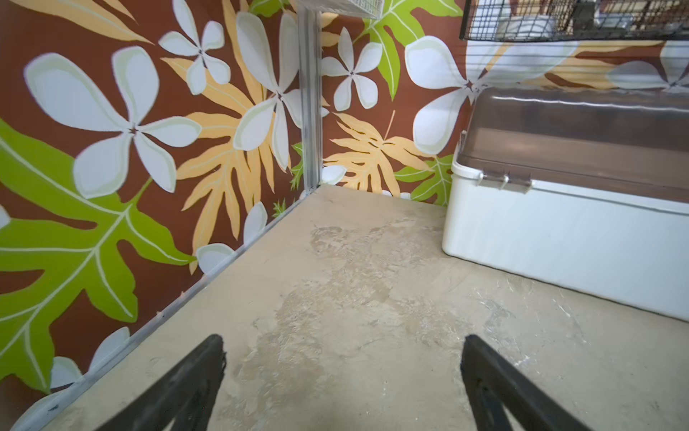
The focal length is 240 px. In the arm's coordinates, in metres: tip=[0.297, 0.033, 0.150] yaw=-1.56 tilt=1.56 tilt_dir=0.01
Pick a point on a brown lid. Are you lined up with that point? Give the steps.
Brown lid: pixel (594, 139)
Where the gripper would land if lowered straight down: below the picture
Gap right in the picture ≈ 0.261 m
Gap up in the picture ≈ 0.191 m
Picture right, in the arm's axes = (cos(yaw), sin(yaw)) = (cos(-1.56), sin(-1.56)) = (0.011, -1.000)
Picture up, in the arm's axes = (-sin(yaw), cos(yaw)) = (1.000, 0.011)
Move = gap right · picture right + gap up · picture up = 0.261 · (0.011, -1.000) + 0.191 · (1.000, 0.011) = (0.194, -0.259) m
Target = tip + move = (0.297, 0.033) + (0.194, -0.259) = (0.491, -0.226) m
Length of the move = √(0.194² + (-0.259)²) = 0.324 m
Lined up (within 0.02 m)? 0.324 ≥ 0.02, so no
